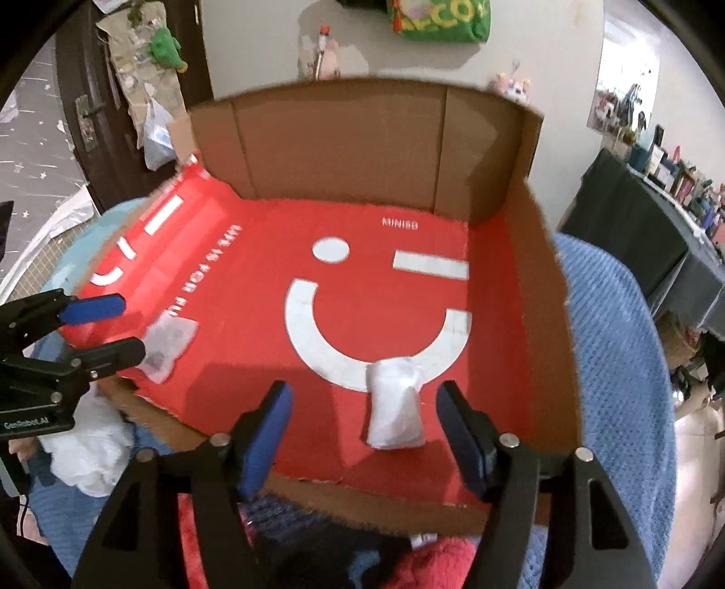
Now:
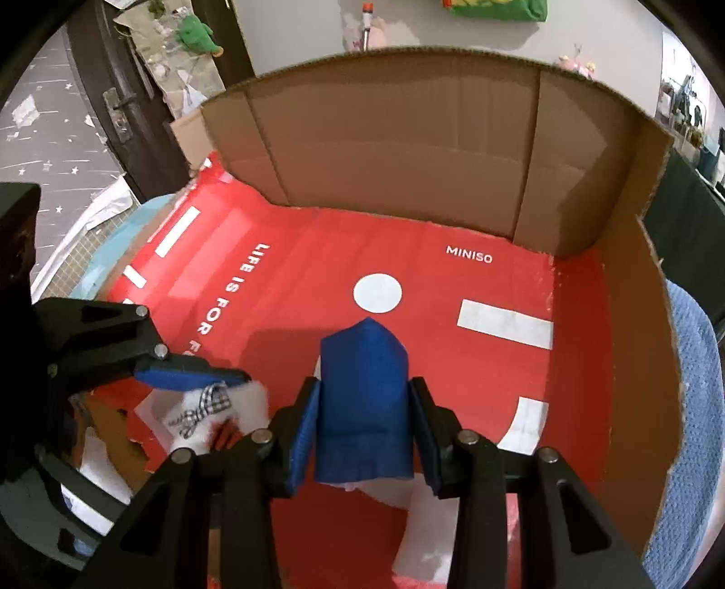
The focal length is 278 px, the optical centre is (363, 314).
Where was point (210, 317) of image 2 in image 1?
[193, 279]
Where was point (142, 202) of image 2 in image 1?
[101, 212]
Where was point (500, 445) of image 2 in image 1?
[435, 342]
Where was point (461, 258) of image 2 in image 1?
[393, 225]
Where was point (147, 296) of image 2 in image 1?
[136, 266]
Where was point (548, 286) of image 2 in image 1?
[464, 240]
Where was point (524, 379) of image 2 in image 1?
[449, 298]
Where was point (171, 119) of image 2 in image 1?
[133, 131]
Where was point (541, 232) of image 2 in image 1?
[455, 203]
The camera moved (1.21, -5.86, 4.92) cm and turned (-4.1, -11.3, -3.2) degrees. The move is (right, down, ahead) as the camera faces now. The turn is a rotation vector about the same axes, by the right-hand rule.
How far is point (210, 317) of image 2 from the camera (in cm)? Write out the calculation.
In image 1: (193, 279)
Lens distortion: too large to triangulate
Depth by eye ≈ 19.7 cm
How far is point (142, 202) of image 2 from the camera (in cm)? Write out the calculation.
In image 1: (101, 212)
Lens distortion: too large to triangulate
Depth by eye ≈ 78.2 cm
